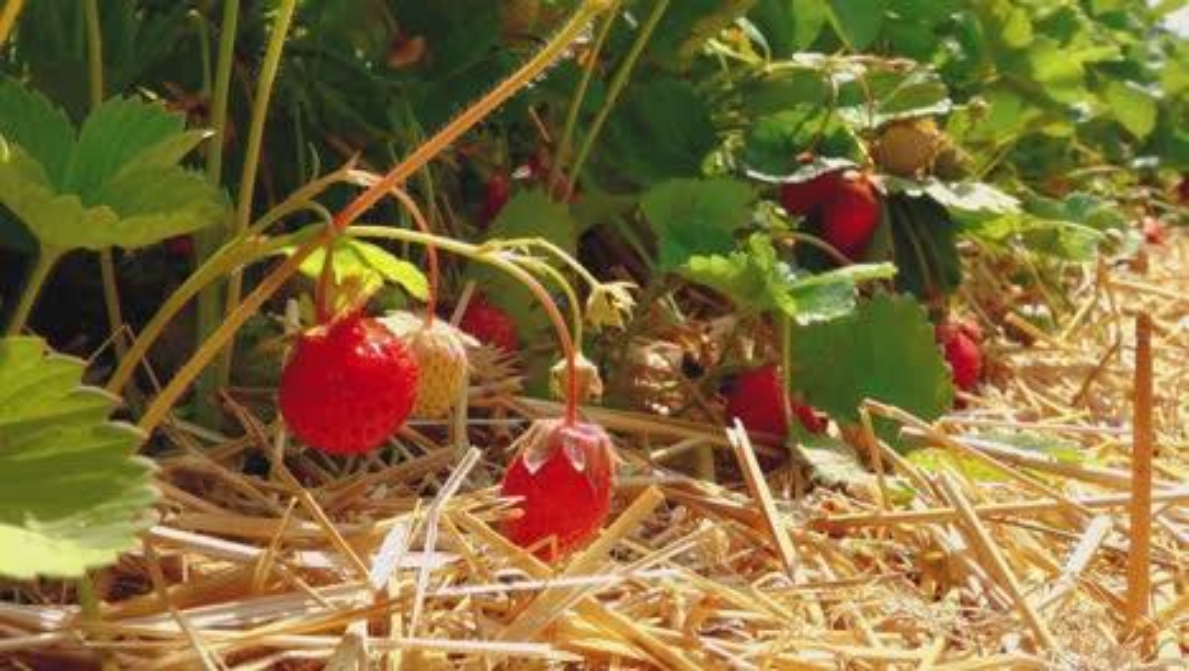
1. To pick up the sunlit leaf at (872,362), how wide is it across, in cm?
Something like 5cm.
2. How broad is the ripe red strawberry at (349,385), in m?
About 0.03m.
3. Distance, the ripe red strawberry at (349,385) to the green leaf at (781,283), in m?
My estimate is 0.22m.
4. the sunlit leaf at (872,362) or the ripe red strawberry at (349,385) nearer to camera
The ripe red strawberry is the nearer one.
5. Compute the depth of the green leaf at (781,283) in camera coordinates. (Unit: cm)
83cm.
